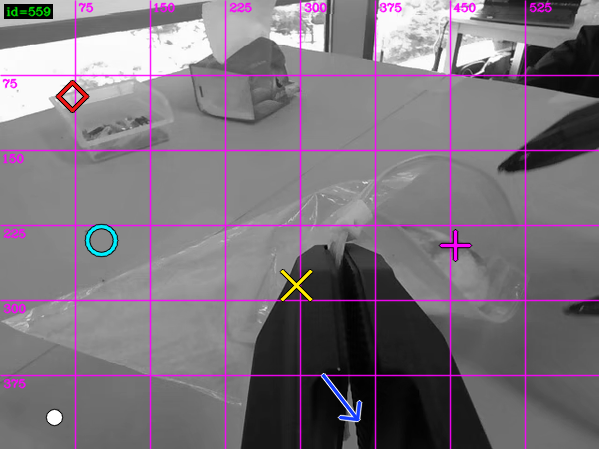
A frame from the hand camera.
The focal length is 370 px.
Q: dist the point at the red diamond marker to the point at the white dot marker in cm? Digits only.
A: 36.1
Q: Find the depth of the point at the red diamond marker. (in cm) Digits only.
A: 40.5
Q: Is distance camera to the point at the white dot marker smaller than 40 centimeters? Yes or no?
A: yes
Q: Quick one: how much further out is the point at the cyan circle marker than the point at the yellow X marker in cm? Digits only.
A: 19.4
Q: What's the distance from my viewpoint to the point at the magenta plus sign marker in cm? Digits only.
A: 19.1
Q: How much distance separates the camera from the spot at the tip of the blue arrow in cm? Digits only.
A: 7.0
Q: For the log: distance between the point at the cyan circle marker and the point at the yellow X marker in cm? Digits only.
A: 24.2
